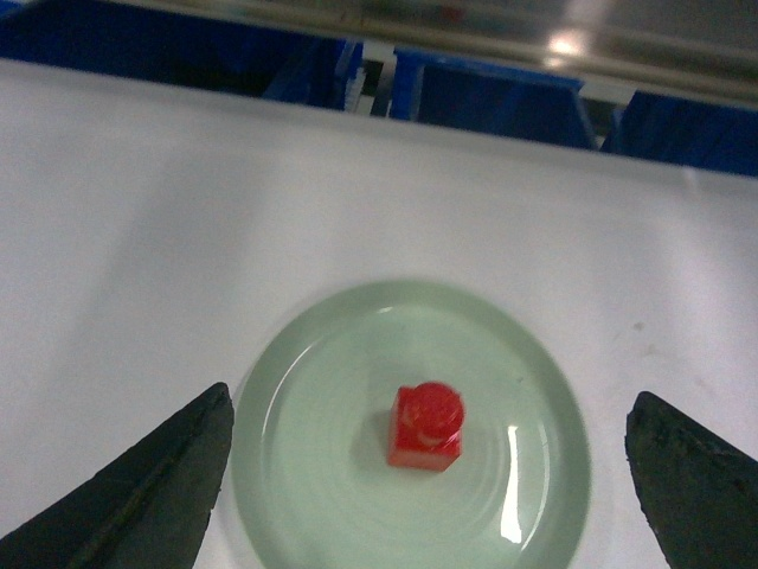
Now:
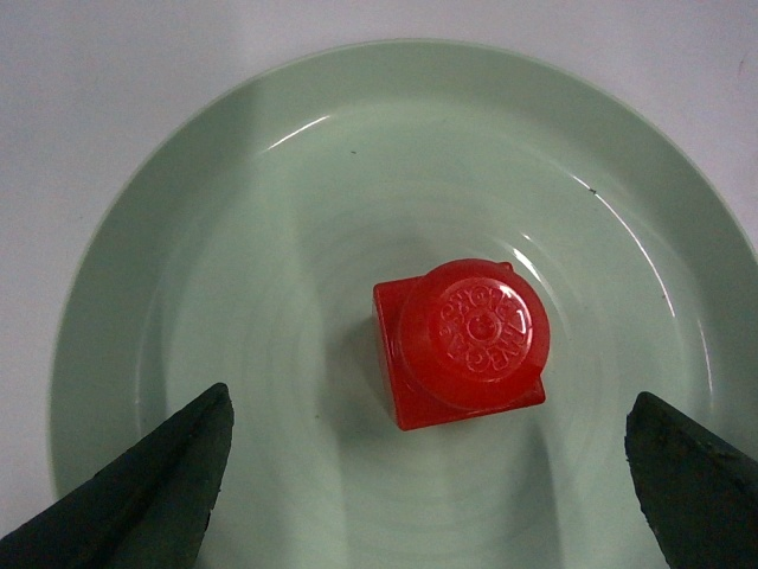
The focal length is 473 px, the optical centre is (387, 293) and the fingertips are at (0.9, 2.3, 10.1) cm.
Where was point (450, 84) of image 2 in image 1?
[459, 307]
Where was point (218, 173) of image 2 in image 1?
[335, 320]
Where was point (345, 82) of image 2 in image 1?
[407, 294]
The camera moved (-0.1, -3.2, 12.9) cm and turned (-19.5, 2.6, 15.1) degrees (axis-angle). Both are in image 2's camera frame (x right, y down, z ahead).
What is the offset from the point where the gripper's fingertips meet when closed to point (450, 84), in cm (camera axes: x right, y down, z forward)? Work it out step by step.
Match in image 1: (459, 307)
Lens distortion: small
Without the rotation = (459, 307) rotated by (19.5, -2.6, -15.1) degrees = (420, 126)
Disparity in y = 126 - 84 = 42 px
Pixels from centre = 126 - 293 = -167 px
Depth = (focal length * move down - pixels from centre * move ahead) / disparity = (473 * (-3.2) - (-167) * 12.9) / 42 = (-1513.6 - (-2154.3)) / 42 = 640.7 / 42 = 15.3 cm
Right of the camera = (x - centre x) * depth / focal length = (450 - 387) * 15.3 / 473 = 2.0 cm
Down from the camera = (y - centre y) * depth / focal length = (84 - 293) * 15.3 / 473 = -6.8 cm
From the fingertips = (right, down, depth) - fingertips = (2.0, -6.8, 15.3) - (0.9, 2.3, 10.1) = (1.1, -9.1, 5.2) cm
Between the fingers? no
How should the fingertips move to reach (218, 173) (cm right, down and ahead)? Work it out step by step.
Match in image 1: (335, 320)
Lens distortion: small
Without the rotation = (335, 320) rotated by (19.5, -2.6, -15.1) degrees = (298, 173)
Disparity in x = 298 - 218 = 80 px
Pixels from centre = 298 - 387 = -89 px
Depth = (focal length * move right - pixels from centre * move ahead) / disparity = (473 * (-0.1) - (-89) * 12.9) / 80 = (-47.3 - (-1148.1)) / 80 = 1100.8 / 80 = 13.8 cm
Right of the camera = (x - centre x) * depth / focal length = (218 - 387) * 13.8 / 473 = -4.9 cm
Down from the camera = (y - centre y) * depth / focal length = (173 - 293) * 13.8 / 473 = -3.5 cm
From the fingertips = (right, down, depth) - fingertips = (-4.9, -3.5, 13.8) - (0.9, 2.3, 10.1) = (-5.8, -5.8, 3.7) cm
Between the fingers? no
